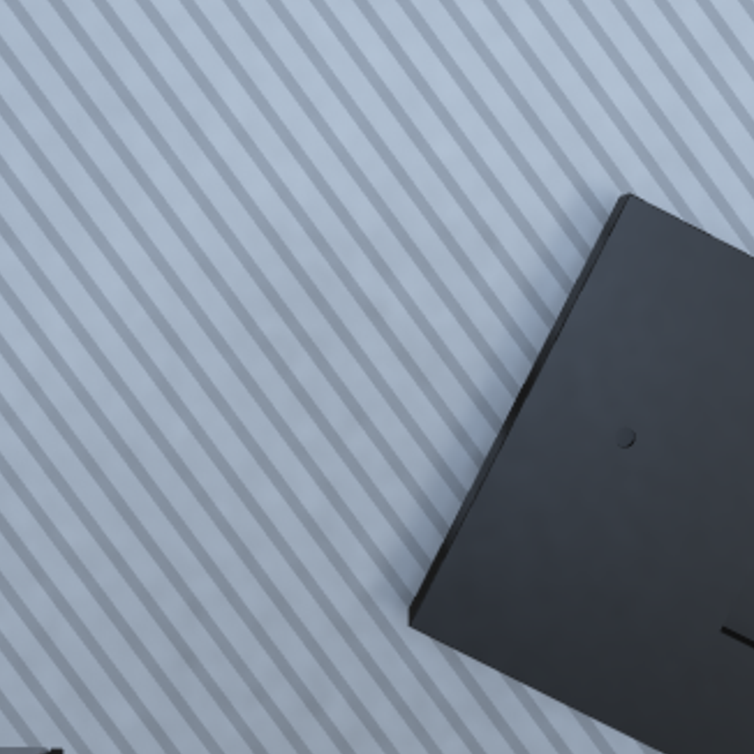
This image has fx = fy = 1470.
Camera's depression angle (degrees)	86°
